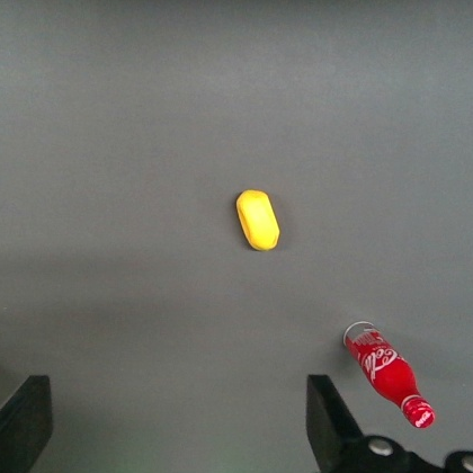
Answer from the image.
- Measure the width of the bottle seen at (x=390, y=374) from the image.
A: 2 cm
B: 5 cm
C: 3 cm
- B
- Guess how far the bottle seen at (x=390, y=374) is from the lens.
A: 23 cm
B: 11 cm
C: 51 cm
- C
